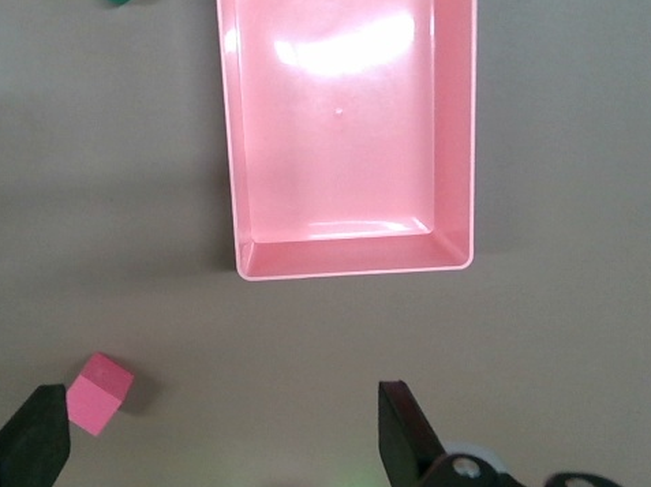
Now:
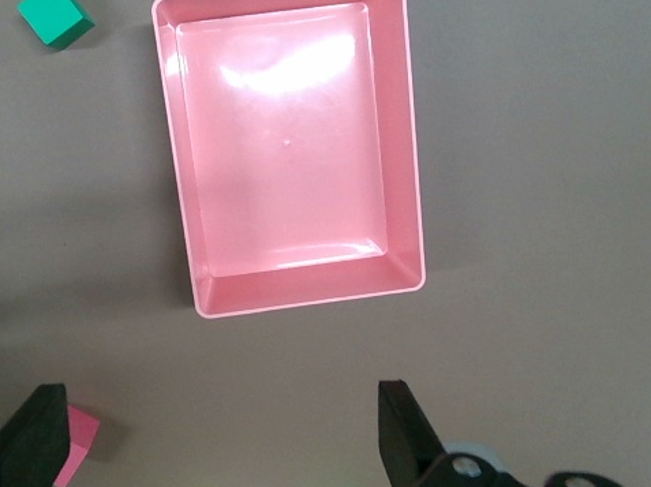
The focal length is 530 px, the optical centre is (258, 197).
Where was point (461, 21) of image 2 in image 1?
out of view
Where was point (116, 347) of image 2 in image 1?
[155, 304]
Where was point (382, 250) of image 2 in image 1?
[429, 228]
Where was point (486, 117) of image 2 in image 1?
[549, 98]
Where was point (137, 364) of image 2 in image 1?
[174, 323]
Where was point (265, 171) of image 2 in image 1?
[315, 139]
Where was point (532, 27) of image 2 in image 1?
[609, 5]
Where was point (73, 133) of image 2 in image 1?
[126, 89]
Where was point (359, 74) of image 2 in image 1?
[419, 45]
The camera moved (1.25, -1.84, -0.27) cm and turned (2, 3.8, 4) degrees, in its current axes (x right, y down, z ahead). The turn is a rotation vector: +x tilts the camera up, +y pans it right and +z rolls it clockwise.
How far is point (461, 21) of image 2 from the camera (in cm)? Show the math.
In image 1: out of view, so can't triangulate
Depth ≈ 60.1 cm
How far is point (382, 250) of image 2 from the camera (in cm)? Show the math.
In image 1: (429, 228)
Lens distortion: small
Without the rotation = (429, 228) rotated by (-2, -3.8, -4) degrees = (394, 235)
Parallax in y = 235 − 250 = -15 px
Pixels from centre = 235 − 197 = 38 px
Depth = (focal length × move down − pixels from centre × move ahead) / parallax = (530 × (-1.84) − 38 × (-0.27)) / (-15) = (-975.2 − (-10.26)) / (-15) = -964.94 / (-15) = 64.3 cm
